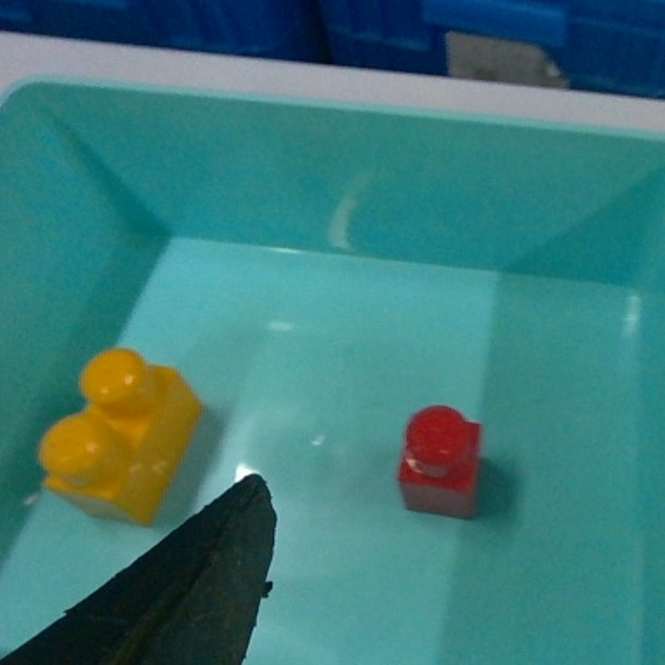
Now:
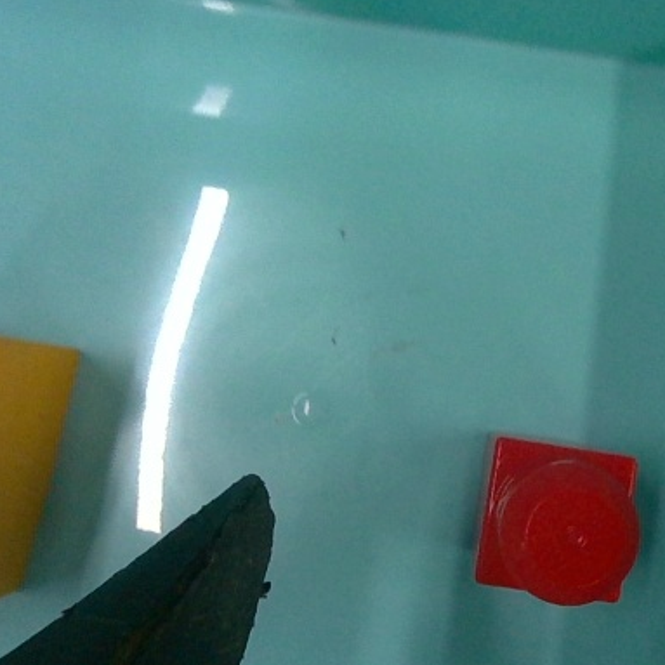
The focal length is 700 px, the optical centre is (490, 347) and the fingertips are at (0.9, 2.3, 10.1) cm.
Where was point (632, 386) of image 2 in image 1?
[502, 423]
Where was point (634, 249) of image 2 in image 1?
[504, 357]
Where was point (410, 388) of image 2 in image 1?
[378, 426]
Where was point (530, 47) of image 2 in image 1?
[453, 267]
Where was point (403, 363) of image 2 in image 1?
[375, 413]
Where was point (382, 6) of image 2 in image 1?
[380, 248]
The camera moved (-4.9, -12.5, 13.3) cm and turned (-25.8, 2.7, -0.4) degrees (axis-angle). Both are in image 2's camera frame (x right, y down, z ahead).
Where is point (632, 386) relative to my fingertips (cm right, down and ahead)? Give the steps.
Match in image 1: (502, 423)
Lens distortion: small
Corrected for the turn = (502, 423) rotated by (25.8, -2.7, 0.4) degrees = (469, 98)
Shift in y = 98 − 386 = -288 px
Pixels from centre = 98 − 347 = -249 px
Depth = (focal length × move down − pixels from centre × move ahead) ÷ shift = (700 × (-12.5) − (-249) × 13.3) ÷ (-288) = (-8750 − (-3311.7)) ÷ (-288) = -5438.3 ÷ (-288) = 18.9 cm
Right of the camera = (x − centre x) × depth ÷ focal length = (632 − 490) × 18.9 ÷ 700 = 3.8 cm
Down from the camera = (y − centre y) × depth ÷ focal length = (386 − 347) × 18.9 ÷ 700 = 1.1 cm
From the fingertips = (right, down, depth) − fingertips = (3.8, 1.1, 18.9) − (0.9, 2.3, 10.1) = (2.9, -1.2, 8.8) cm
Between the fingers? no
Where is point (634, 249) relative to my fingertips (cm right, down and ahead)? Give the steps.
Match in image 1: (504, 357)
Lens distortion: small
Corrected for the turn = (504, 357) rotated by (25.8, -2.7, 0.4) degrees = (471, 21)
Shift in y = 21 − 249 = -228 px
Pixels from centre = 21 − 347 = -326 px
Depth = (focal length × move down − pixels from centre × move ahead) ÷ shift = (700 × (-12.5) − (-326) × 13.3) ÷ (-228) = (-8750 − (-4335.8)) ÷ (-228) = -4414.2 ÷ (-228) = 19.4 cm
Right of the camera = (x − centre x) × depth ÷ focal length = (634 − 490) × 19.4 ÷ 700 = 4.0 cm
Down from the camera = (y − centre y) × depth ÷ focal length = (249 − 347) × 19.4 ÷ 700 = -2.7 cm
From the fingertips = (right, down, depth) − fingertips = (4.0, -2.7, 19.4) − (0.9, 2.3, 10.1) = (3.1, -5.0, 9.3) cm
Between the fingers? no
